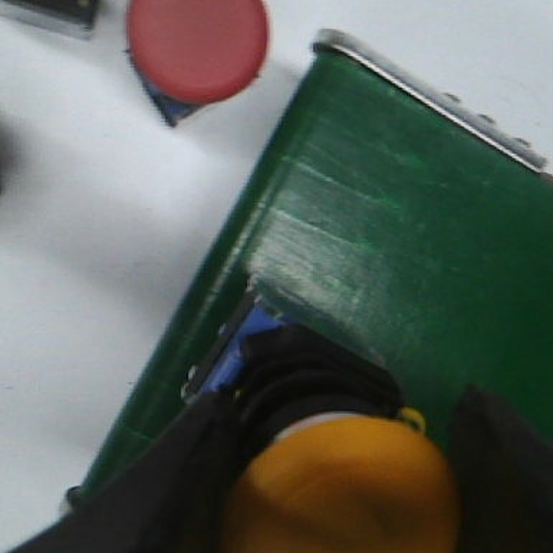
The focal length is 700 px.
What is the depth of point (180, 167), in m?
0.264
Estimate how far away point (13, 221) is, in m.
0.252
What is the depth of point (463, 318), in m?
0.223
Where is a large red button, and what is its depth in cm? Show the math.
Location: (196, 17)
Opposite edges: (128, 35), (267, 35)
Size in the image = 267 − 128 = 139 px
Physical size ≈ 3.7 cm
Depth = focal length × physical size / size in the image = 700 × 3.7 / 139 = 18.6 cm
